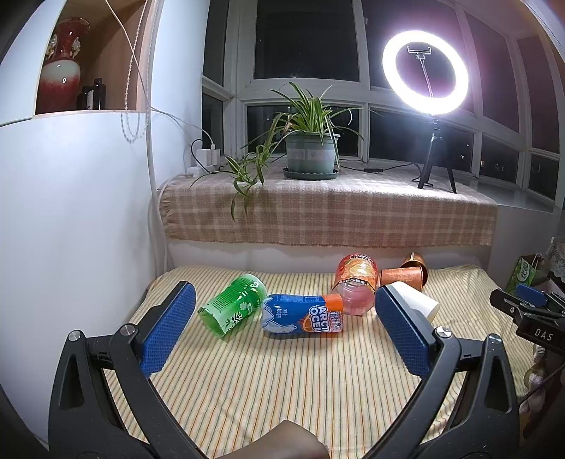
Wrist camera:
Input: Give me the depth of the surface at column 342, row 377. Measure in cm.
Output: Roughly 24.0 centimetres
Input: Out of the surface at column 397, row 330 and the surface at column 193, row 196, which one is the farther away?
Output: The surface at column 193, row 196
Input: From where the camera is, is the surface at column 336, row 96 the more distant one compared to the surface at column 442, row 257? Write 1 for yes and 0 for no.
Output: 1
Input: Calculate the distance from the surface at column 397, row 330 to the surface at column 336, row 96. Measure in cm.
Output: Roughly 120.0 centimetres
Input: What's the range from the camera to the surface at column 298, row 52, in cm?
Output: Roughly 93.0 centimetres
